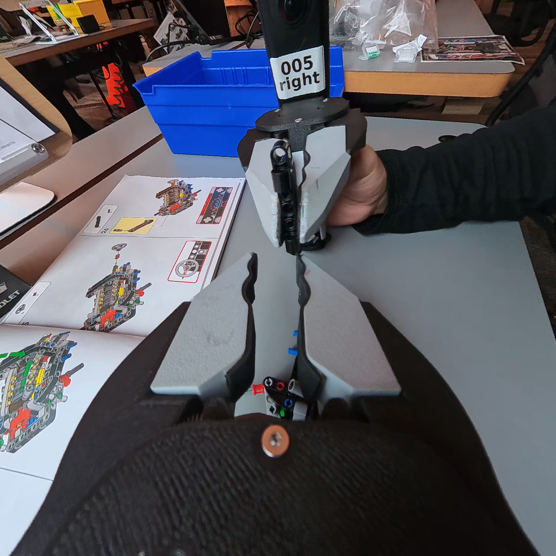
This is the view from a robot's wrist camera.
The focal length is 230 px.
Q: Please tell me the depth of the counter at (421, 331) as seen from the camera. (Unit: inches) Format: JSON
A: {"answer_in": 7.7}
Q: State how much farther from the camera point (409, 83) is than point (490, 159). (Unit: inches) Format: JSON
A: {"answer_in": 7.3}
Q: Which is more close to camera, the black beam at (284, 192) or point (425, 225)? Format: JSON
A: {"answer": "black beam at (284, 192)"}
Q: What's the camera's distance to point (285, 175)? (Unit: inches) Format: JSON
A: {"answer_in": 3.7}
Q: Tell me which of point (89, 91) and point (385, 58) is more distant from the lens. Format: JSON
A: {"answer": "point (89, 91)"}
